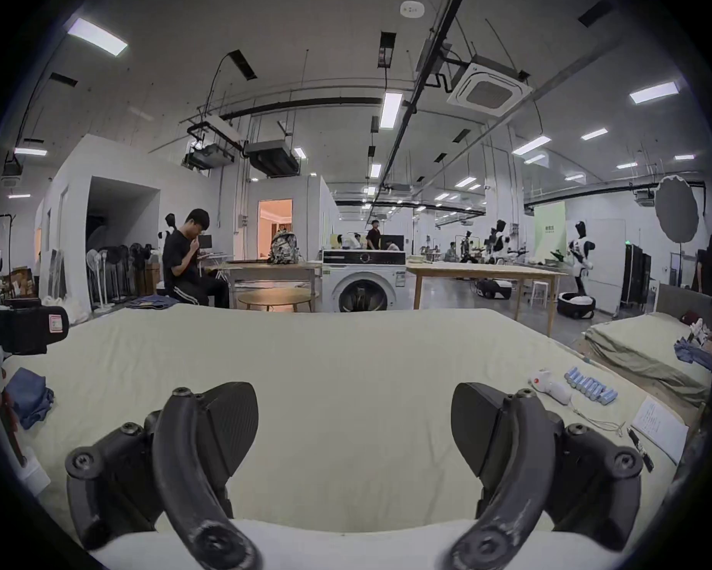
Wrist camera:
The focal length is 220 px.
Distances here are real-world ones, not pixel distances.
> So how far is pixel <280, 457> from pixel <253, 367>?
29.2cm.
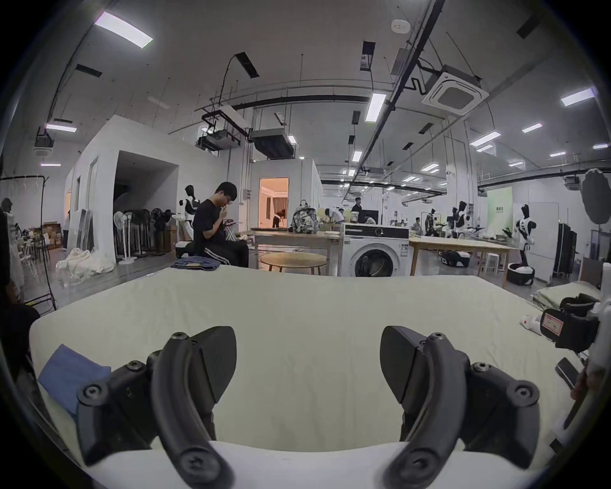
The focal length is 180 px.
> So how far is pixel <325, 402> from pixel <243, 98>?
692.3cm.
